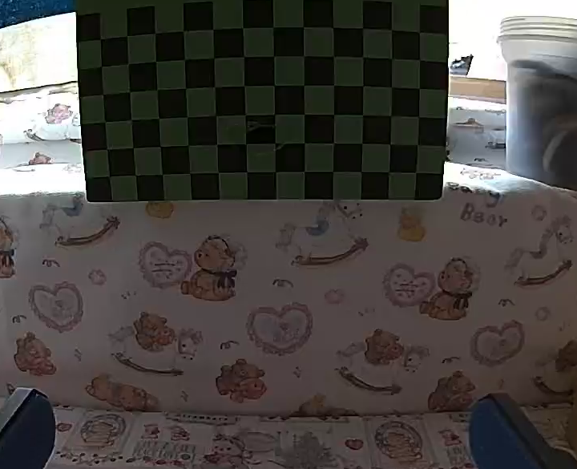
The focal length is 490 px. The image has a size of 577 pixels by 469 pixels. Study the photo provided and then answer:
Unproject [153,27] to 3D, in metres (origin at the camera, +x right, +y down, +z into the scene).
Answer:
(-0.059, -0.092, 0.199)

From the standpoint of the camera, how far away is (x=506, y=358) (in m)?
0.275

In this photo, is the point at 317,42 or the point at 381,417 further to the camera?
the point at 381,417

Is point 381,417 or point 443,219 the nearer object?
point 443,219

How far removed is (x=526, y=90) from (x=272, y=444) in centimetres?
25.9

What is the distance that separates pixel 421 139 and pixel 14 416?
196mm

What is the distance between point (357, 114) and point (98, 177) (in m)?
0.123

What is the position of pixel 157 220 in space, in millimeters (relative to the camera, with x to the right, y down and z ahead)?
(-68, -7, 249)

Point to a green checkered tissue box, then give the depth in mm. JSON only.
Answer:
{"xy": [260, 68], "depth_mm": 206}

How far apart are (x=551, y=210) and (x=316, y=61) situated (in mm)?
157

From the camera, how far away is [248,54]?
8.04 inches

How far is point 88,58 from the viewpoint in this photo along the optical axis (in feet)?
0.663

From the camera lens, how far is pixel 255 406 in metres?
0.283

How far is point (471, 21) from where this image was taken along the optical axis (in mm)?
302

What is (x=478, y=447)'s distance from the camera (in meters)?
0.099

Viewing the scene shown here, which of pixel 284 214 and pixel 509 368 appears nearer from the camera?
pixel 284 214

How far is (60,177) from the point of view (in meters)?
0.275

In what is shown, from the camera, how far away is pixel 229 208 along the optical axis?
0.813 feet
